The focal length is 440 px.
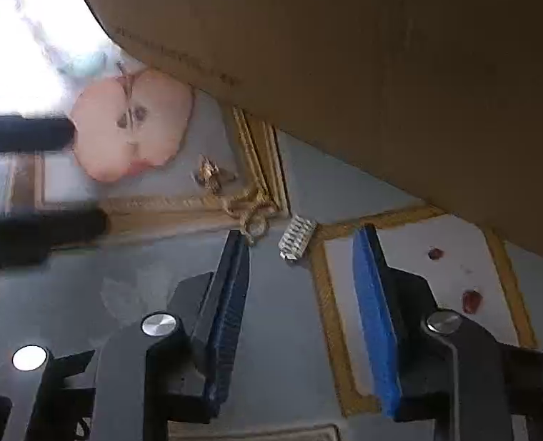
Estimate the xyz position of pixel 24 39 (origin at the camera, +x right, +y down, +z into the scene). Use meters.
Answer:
(-0.163, -0.109, 0.236)

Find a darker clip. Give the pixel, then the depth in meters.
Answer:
(215, 175), 0.174 meters

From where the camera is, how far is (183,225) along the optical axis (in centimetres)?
16.8

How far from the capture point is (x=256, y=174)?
0.171m

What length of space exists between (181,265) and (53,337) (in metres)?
0.063

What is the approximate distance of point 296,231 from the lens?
0.520 ft

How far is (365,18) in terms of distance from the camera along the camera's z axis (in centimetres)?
8.9

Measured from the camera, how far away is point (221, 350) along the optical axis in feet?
0.276

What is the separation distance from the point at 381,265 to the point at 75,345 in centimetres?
12.1

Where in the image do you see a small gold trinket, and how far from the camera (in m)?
(256, 214), 0.164 m

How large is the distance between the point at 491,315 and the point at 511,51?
0.314 feet

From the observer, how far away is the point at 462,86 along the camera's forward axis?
89mm

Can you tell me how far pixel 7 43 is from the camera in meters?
0.238

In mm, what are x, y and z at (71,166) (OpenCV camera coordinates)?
(-93, -22, 189)

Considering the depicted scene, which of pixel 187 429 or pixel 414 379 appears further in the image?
pixel 187 429

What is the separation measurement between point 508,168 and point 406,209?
0.052 metres

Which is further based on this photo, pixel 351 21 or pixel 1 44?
pixel 1 44

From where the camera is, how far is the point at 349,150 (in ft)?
0.505

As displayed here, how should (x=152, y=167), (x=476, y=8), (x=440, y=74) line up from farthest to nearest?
(x=152, y=167) → (x=440, y=74) → (x=476, y=8)
